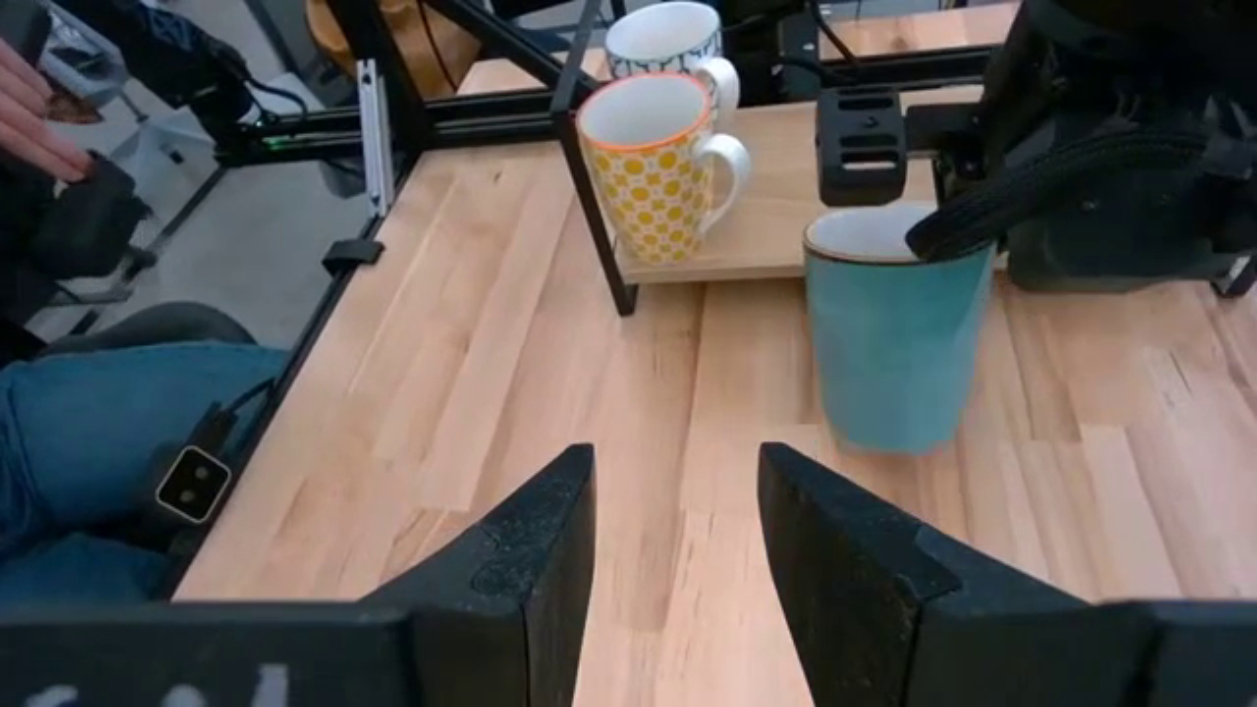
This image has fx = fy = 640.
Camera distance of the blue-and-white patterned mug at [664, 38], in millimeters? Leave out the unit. 445
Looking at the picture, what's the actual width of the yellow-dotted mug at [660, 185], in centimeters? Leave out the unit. 8.4
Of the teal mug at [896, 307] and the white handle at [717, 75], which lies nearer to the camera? teal mug
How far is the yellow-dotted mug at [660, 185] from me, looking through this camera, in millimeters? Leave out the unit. 392
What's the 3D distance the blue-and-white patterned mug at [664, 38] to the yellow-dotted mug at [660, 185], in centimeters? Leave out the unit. 13.0
